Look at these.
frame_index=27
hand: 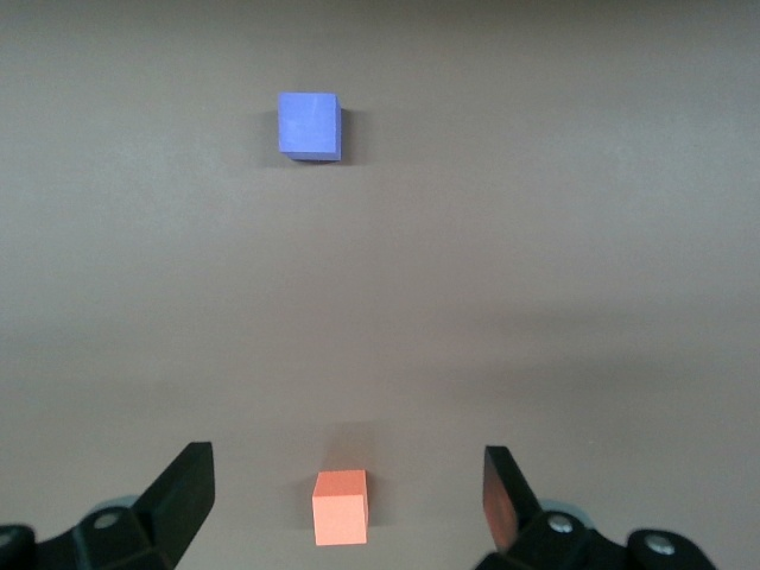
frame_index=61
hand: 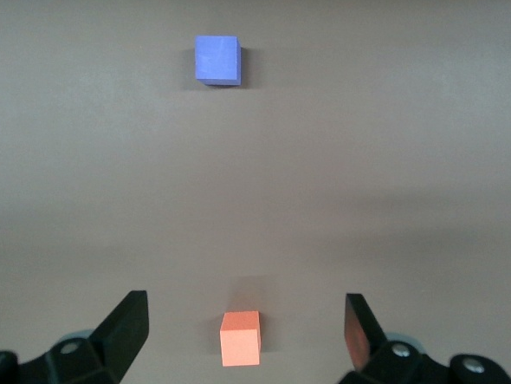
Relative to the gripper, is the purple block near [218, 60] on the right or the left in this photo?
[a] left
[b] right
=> a
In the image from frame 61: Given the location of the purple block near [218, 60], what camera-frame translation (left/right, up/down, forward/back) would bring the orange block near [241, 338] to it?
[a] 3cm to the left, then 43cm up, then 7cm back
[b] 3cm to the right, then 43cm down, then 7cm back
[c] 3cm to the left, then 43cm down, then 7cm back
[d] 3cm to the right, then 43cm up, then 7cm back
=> a
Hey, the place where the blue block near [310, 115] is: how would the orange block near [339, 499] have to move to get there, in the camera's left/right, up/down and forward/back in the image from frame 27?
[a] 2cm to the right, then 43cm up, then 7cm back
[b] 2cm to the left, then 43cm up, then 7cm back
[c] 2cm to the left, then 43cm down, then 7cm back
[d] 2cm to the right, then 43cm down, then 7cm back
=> b
